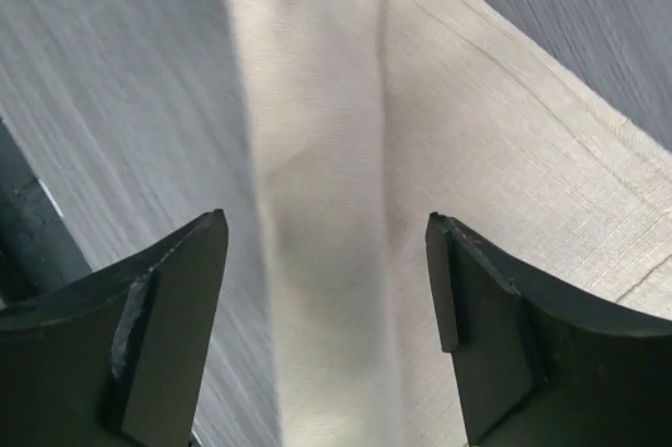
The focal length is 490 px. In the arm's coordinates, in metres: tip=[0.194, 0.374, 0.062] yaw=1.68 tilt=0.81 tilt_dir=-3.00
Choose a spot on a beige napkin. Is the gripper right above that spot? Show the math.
Beige napkin: at (402, 104)
Going straight down, the gripper lands at: (332, 207)
Offset right in the image ≈ 0.027 m
Offset up in the image ≈ 0.040 m
Image right, in the arm's axes = (cos(yaw), sin(yaw)) = (cos(1.68), sin(1.68)) = (-0.109, 0.994)
Image up, in the arm's axes = (-sin(yaw), cos(yaw)) = (-0.994, -0.109)
Move = offset right * image right + offset up * image up = 0.027 * (-0.109, 0.994) + 0.040 * (-0.994, -0.109) = (-0.043, 0.022) m
New position = tip + move = (0.194, 0.374) + (-0.043, 0.022) = (0.151, 0.396) m
Distance to move = sqrt((-0.043)^2 + 0.022^2) = 0.048 m
Lined up (within 0.02 m)? 0.048 >= 0.02, so no
